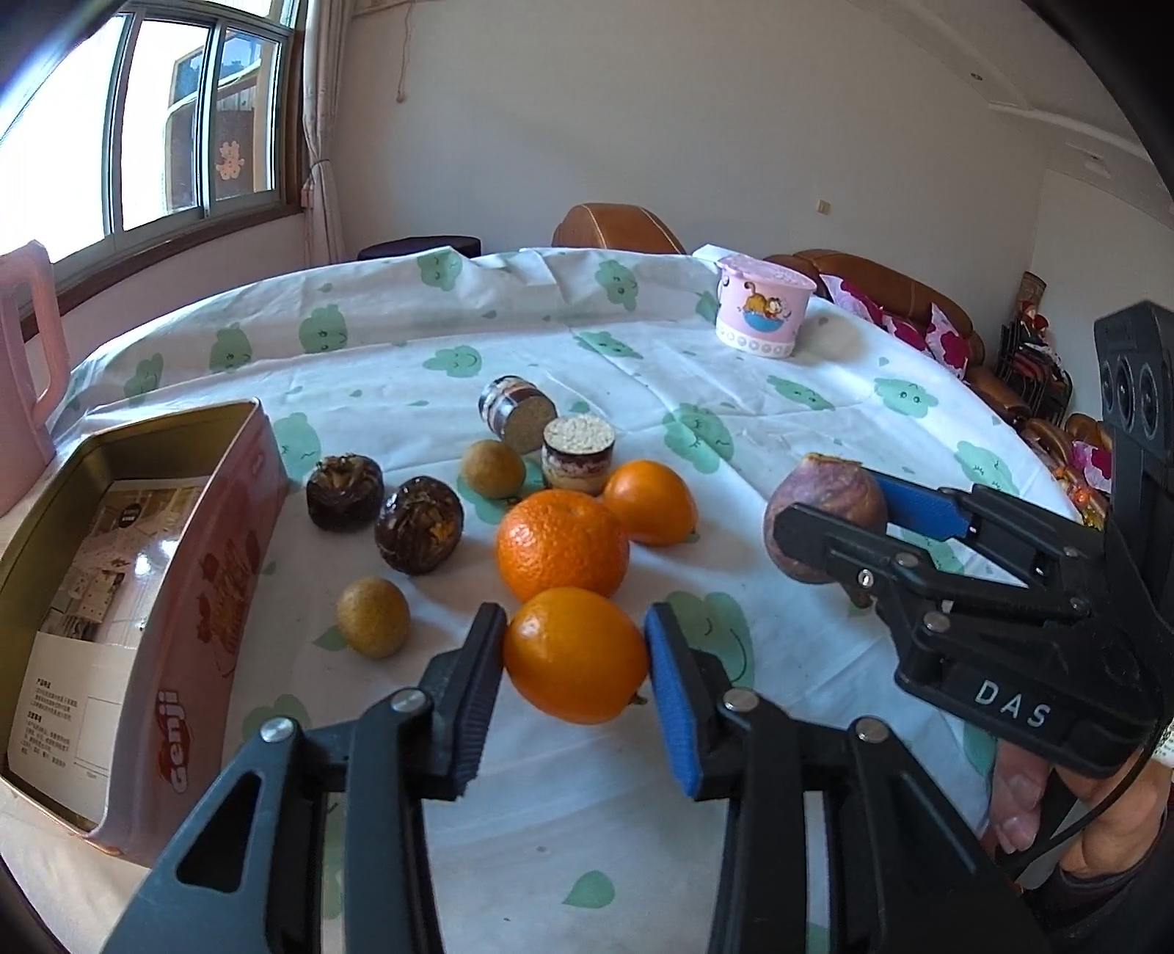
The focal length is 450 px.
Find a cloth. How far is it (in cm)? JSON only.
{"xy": [572, 846], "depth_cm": 9.5}
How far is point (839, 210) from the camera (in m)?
2.013
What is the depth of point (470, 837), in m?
0.094
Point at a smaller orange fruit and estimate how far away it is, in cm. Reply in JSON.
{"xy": [650, 498], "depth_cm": 17.5}
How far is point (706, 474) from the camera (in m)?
0.228
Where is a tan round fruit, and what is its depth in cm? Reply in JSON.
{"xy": [373, 617], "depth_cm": 12.7}
